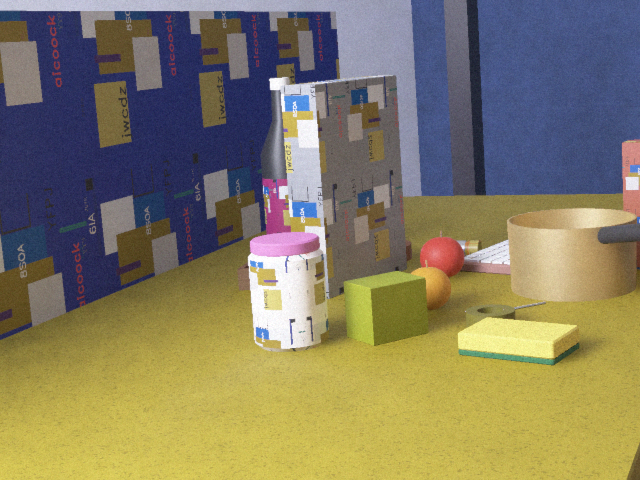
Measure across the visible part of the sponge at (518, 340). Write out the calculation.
Physical size ≈ 13.2 cm
Edges: (458, 335), (579, 346)
Size in pixels = √((579 - 458)² + (346 - 335)²) = 121 px
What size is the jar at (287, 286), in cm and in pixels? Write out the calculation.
Physical size ≈ 13.8 cm
Edges: (284, 233), (292, 351)
Size in pixels = √((292 - 284)² + (351 - 233)²) = 118 px
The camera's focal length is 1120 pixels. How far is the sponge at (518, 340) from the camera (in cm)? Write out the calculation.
Depth = focal length × physical size / size in pixels = 1120 × 13.2 / 121 = 122.2 cm
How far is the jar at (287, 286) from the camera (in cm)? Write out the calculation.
Depth = focal length × physical size / size in pixels = 1120 × 13.8 / 118 = 131.0 cm
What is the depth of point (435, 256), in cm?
159.8
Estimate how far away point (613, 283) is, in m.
1.436
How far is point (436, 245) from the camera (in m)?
1.603
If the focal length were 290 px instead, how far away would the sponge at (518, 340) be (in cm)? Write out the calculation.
Depth = focal length × physical size / size in pixels = 290 × 13.2 / 121 = 31.6 cm
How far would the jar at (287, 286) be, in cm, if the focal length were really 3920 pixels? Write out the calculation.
Depth = focal length × physical size / size in pixels = 3920 × 13.8 / 118 = 458.4 cm
